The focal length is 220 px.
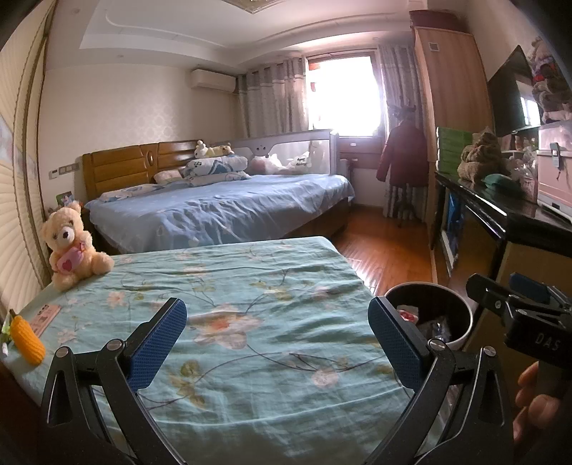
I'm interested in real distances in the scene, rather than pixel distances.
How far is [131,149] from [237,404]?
2.793m

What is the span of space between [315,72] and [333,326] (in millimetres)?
3390

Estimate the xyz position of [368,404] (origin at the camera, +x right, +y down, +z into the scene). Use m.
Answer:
(0.095, 0.174, 0.163)

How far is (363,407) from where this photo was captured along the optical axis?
160 mm

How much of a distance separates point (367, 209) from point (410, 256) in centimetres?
135.9

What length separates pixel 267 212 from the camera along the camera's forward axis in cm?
97.3

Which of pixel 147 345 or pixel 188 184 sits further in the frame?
pixel 188 184

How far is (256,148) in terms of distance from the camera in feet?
8.204

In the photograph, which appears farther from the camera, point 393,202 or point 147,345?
point 393,202

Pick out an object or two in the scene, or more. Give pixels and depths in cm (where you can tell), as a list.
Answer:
- cream teddy bear [72, 247]
- blue bed [222, 211]: 82.1 cm
- yellow knitted corn [27, 340]
- pink card [45, 317]

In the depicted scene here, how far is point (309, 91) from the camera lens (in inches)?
102.75

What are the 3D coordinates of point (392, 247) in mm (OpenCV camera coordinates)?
(963, 103, 1643)

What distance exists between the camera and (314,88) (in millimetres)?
2652

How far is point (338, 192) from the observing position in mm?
1717

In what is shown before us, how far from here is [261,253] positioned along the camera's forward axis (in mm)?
537

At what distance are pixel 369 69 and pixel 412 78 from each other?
652mm

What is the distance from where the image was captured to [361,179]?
8.701 ft

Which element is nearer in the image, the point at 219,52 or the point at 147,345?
the point at 147,345
